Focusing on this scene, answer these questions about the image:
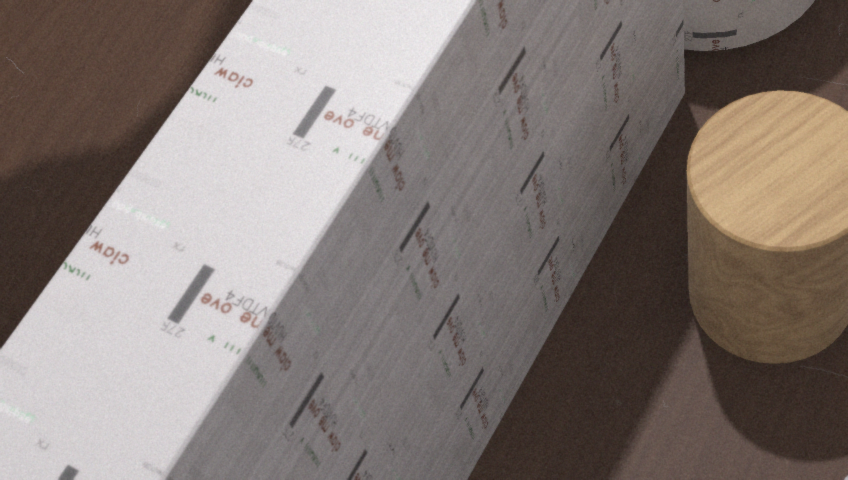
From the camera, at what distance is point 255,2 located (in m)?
0.341

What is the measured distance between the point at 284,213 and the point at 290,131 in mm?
21

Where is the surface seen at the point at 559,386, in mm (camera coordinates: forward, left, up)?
(480, -46, -49)

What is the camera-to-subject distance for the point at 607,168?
476 mm

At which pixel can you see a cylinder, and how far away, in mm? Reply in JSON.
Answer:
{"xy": [770, 226], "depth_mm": 407}

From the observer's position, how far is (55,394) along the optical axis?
0.980 ft

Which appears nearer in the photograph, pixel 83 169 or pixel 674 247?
pixel 674 247

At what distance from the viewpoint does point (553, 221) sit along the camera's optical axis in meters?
0.446

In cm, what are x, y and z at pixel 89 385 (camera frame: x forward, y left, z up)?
(29.8, 7.0, -3.0)

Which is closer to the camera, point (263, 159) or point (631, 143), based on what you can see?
point (263, 159)

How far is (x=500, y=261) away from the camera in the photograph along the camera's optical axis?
416 millimetres

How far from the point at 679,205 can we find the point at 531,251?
0.296 feet

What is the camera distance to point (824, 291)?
43.0cm

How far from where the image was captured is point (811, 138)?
41.8 cm

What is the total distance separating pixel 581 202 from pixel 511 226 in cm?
5.8

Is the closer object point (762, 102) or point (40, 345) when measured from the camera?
point (40, 345)

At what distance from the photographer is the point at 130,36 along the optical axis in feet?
1.925

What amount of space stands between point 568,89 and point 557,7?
3.8 cm
